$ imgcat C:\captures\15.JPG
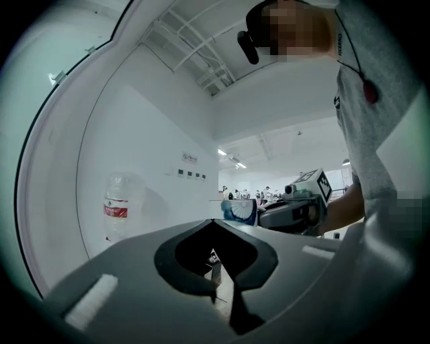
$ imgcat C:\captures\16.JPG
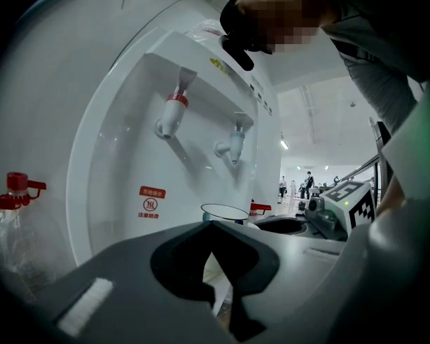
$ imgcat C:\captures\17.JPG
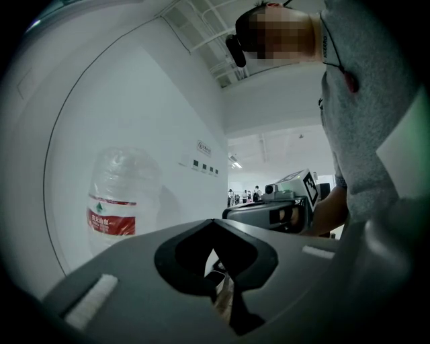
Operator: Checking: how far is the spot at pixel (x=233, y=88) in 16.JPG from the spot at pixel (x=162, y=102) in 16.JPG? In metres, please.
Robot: approximately 0.14 m
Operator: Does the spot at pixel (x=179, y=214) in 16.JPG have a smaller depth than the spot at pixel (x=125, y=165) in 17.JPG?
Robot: yes
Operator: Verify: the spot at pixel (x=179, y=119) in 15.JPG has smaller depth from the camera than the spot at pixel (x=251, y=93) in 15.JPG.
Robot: yes
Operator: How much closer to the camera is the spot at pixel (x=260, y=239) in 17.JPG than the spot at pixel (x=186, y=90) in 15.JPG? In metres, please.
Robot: 1.44 m
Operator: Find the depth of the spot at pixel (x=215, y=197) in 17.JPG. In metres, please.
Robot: approximately 1.20 m
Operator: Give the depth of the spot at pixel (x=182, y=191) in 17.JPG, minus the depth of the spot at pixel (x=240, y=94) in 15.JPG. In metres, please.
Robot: -1.01 m
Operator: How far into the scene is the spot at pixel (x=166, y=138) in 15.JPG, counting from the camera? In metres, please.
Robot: approximately 1.06 m
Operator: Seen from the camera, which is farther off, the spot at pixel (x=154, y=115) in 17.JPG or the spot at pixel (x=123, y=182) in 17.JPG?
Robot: the spot at pixel (x=154, y=115) in 17.JPG
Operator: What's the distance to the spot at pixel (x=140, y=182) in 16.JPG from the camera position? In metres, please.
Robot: approximately 0.12 m
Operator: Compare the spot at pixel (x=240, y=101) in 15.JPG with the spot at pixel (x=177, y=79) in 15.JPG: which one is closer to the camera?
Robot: the spot at pixel (x=177, y=79) in 15.JPG
